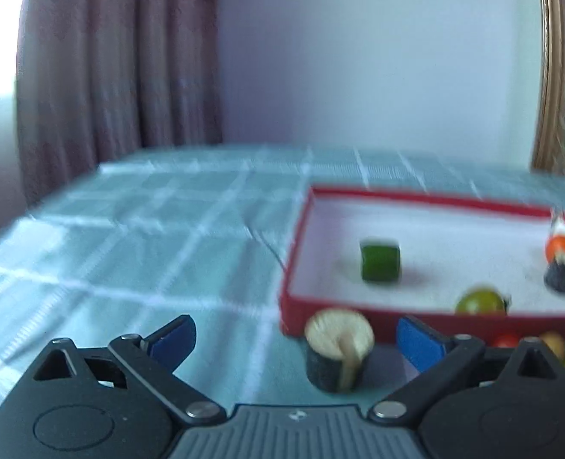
Query: Is the point at (x=533, y=214) nearer the camera than the point at (x=211, y=346) is?
Result: no
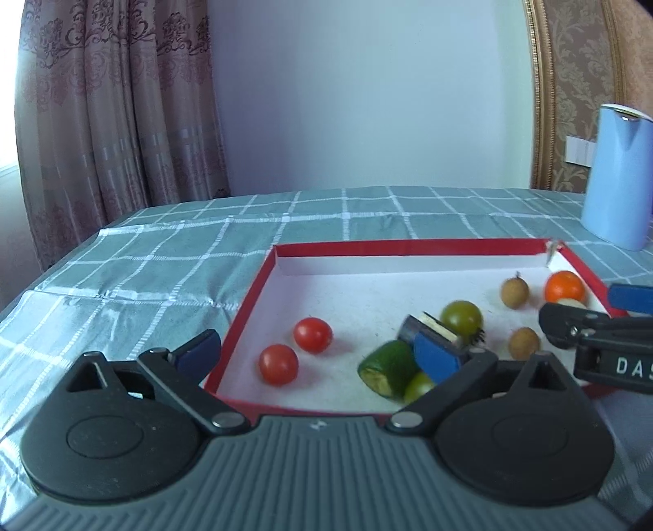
Query: Is the point at (x=260, y=206) nearer the camera than the point at (x=568, y=303) is?
Result: no
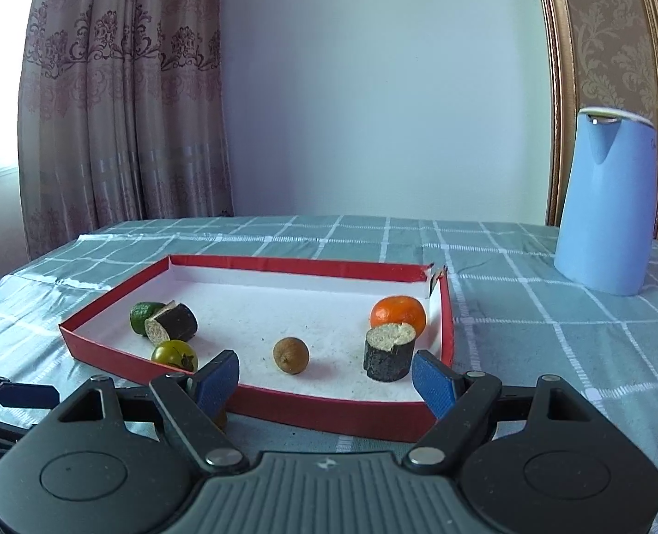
Query: Is the point at (x=289, y=276) nearer the camera than the point at (x=519, y=358) is?
Result: no
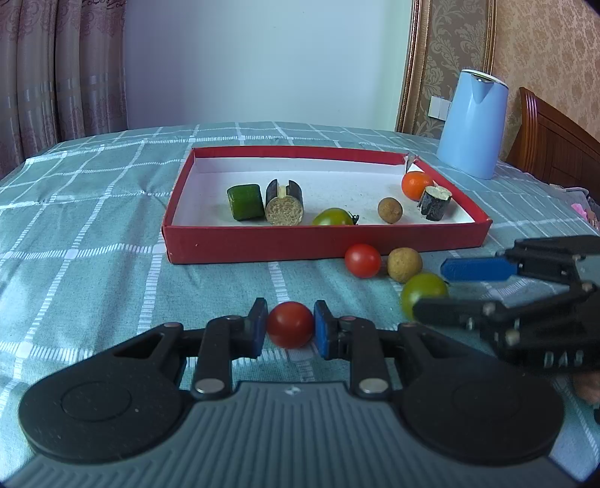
Query: Is the point at (x=361, y=260) nearer the camera than the point at (x=110, y=111) is?
Result: yes
